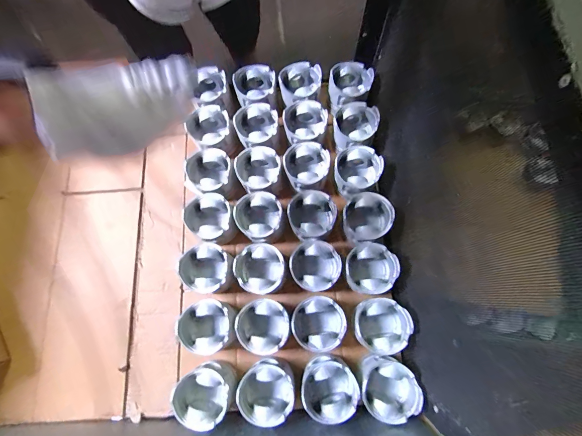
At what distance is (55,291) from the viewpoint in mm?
638

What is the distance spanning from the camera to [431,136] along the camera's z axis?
488 mm

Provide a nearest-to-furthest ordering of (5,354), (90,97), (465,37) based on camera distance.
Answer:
1. (90,97)
2. (465,37)
3. (5,354)

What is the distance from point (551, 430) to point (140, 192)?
2.429 ft

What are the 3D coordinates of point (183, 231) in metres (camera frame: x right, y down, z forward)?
(-0.236, 0.030, 0.656)

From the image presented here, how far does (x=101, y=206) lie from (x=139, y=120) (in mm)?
486

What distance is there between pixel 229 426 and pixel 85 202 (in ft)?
1.804

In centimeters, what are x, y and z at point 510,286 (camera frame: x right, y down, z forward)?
(25.5, 7.9, 34.8)

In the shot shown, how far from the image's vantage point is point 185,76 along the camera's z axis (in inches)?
11.48

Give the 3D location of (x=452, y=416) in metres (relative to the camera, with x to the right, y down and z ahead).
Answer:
(0.216, 0.265, 0.401)

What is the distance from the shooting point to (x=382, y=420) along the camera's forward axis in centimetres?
47.9

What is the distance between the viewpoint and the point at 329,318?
1.867ft

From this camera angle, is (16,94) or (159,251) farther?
(159,251)

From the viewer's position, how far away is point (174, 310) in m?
0.611

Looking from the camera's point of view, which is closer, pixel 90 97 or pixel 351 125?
pixel 90 97

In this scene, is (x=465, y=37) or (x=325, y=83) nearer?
(x=465, y=37)

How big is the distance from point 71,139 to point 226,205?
35.0 cm

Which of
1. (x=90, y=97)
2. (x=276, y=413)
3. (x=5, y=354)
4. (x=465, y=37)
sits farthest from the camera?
(x=5, y=354)

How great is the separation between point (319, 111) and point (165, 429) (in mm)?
683

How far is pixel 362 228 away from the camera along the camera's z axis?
0.570 m

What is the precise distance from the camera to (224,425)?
1.640ft

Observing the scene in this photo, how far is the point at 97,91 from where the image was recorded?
25.9 centimetres

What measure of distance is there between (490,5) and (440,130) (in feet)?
0.602
